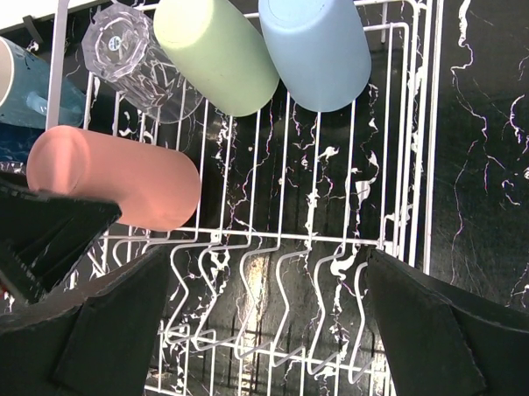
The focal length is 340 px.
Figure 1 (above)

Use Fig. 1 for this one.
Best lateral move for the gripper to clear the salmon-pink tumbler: right.
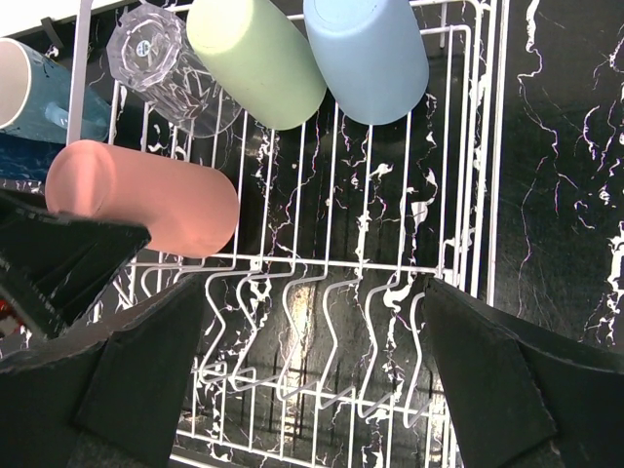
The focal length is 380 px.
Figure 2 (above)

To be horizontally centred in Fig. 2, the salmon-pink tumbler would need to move right.
